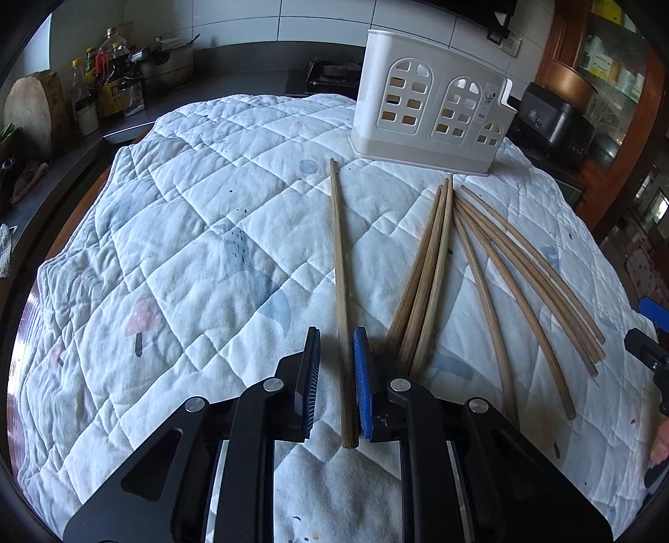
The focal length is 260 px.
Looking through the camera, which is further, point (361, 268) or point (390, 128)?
point (390, 128)

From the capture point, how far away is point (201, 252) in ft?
0.515

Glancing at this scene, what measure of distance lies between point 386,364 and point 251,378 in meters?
0.067

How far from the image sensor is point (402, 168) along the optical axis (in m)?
0.257

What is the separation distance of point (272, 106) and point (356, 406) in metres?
0.424

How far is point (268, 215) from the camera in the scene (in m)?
0.184

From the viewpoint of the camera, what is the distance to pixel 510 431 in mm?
48

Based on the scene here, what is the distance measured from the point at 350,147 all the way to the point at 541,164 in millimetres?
697

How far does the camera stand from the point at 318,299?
0.481 ft

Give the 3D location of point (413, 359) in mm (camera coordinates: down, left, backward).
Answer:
(48, -41, -127)

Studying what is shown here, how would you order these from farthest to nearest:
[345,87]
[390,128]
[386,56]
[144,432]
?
1. [345,87]
2. [390,128]
3. [386,56]
4. [144,432]

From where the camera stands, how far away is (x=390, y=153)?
0.845 feet

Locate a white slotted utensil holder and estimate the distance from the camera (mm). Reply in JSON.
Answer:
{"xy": [431, 113], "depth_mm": 217}

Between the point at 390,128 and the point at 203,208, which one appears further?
the point at 390,128

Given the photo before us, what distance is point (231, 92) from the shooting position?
47.6 cm

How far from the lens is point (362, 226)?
0.621 ft

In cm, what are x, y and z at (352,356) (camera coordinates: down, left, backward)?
(4.4, -0.8, -12.5)

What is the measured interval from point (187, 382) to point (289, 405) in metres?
0.074
